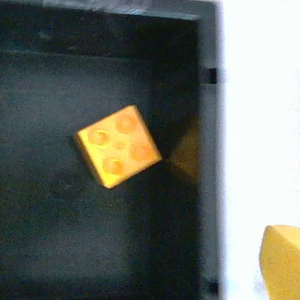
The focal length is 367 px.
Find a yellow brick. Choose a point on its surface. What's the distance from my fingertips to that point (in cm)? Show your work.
Where the fingertips would meet: at (124, 245), depth ≈ 9.3 cm
Yellow brick: at (117, 146), depth ≈ 18.7 cm
Ahead = object depth − fingertip depth = 18.7 − 9.3 = 9.4 cm
Right of the fingertips ≈ -0.3 cm
Down from the fingertips ≈ -1.5 cm
Straight-line distance = √(ahead² + right² + down²) = √(9.4² + (-0.3)² + (-1.5)²) = 9.5 cm
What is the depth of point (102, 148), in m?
0.18
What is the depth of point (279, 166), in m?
0.25
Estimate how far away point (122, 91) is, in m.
0.23
